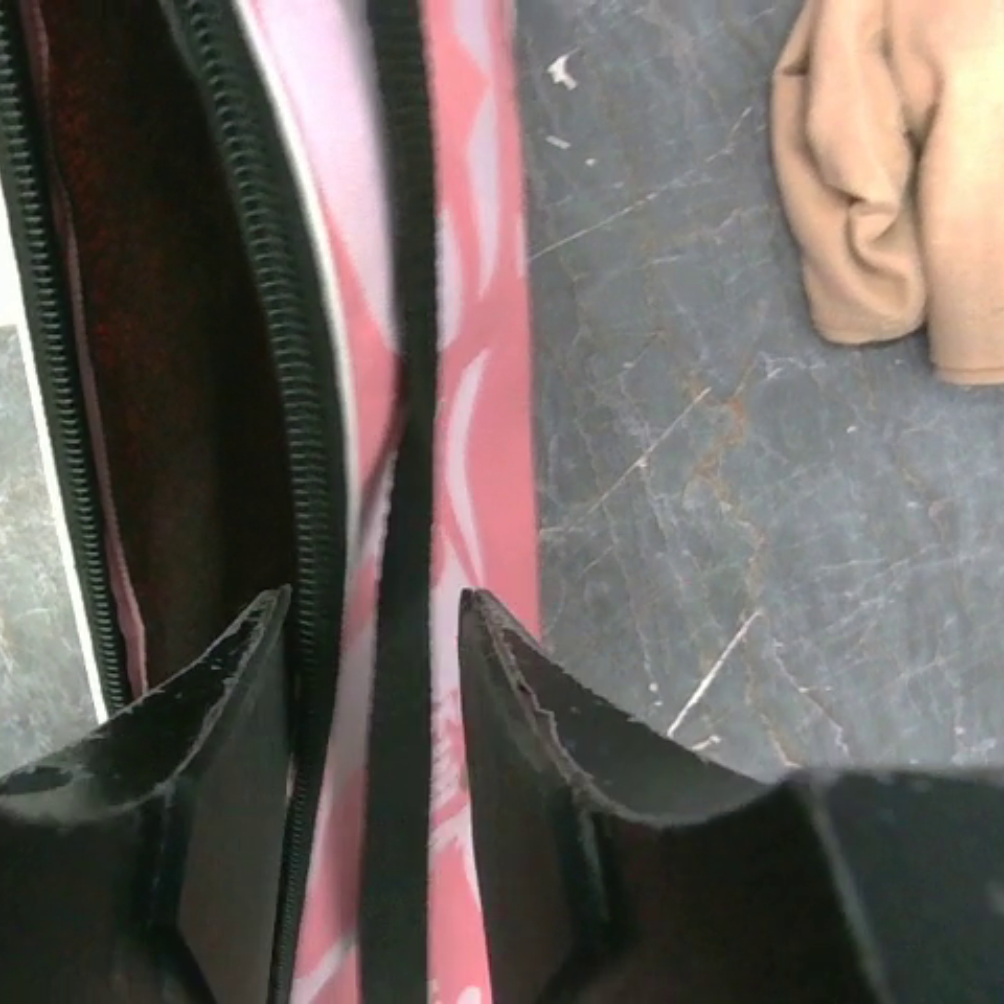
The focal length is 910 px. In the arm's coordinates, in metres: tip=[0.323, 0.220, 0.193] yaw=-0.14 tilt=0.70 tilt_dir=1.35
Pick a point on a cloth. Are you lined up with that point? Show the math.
Cloth: pixel (979, 116)
Spot straight below the gripper: (349, 457)
Error right in the image ≈ 0.191 m
Error up in the image ≈ 0.109 m
Image right, in the arm's axes = (cos(yaw), sin(yaw)) = (cos(-0.14), sin(-0.14)) = (0.990, -0.140)
Image up, in the arm's axes = (-sin(yaw), cos(yaw)) = (0.140, 0.990)
Move = error right × image right + error up × image up = 0.191 × (0.990, -0.140) + 0.109 × (0.140, 0.990) = (0.204, 0.081) m
Goal = tip + move = (0.323, 0.220) + (0.204, 0.081) = (0.527, 0.301) m
Distance to move = √(0.204² + 0.081²) = 0.219 m
Lined up (within 0.02 m)? 0.219 ≥ 0.02, so no
